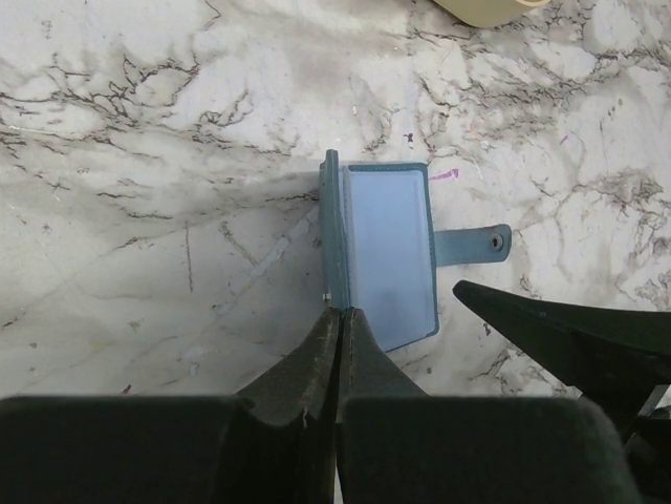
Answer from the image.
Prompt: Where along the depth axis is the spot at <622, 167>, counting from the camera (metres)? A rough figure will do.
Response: Somewhere near 0.37 metres.

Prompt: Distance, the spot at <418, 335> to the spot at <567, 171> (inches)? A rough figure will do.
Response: The distance is about 7 inches.

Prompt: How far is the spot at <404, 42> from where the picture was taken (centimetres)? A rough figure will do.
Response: 26 centimetres, roughly.

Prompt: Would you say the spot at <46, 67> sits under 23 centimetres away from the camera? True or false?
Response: true

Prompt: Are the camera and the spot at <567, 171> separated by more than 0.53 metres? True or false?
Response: false

